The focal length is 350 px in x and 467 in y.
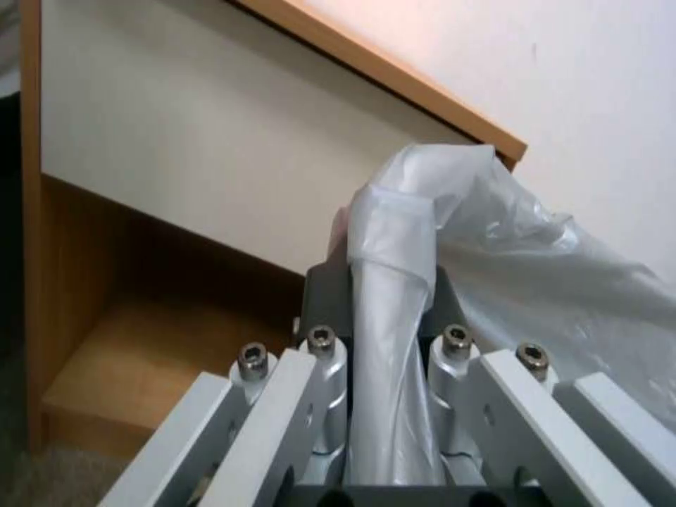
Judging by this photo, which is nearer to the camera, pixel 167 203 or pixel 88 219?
pixel 167 203

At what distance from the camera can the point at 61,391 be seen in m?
0.39

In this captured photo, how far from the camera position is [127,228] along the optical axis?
1.606 ft

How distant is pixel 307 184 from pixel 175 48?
11.7 cm

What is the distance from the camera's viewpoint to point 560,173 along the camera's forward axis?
25.11 inches

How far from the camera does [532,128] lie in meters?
0.60

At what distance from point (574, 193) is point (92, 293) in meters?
0.81

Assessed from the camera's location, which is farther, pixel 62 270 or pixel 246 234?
pixel 62 270

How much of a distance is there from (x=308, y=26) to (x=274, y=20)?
23 millimetres

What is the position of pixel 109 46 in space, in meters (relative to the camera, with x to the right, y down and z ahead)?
(-0.159, -0.108, 0.235)

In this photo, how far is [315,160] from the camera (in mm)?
270

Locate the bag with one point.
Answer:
(536, 267)

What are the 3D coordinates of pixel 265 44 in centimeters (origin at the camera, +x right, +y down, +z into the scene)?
(-5.1, -11.0, 23.9)

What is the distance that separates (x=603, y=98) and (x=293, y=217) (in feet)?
2.01

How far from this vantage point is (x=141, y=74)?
0.24m

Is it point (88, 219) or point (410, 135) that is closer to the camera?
point (410, 135)

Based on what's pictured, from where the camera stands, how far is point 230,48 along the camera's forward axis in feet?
0.79

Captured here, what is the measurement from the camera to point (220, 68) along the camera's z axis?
9.58 inches
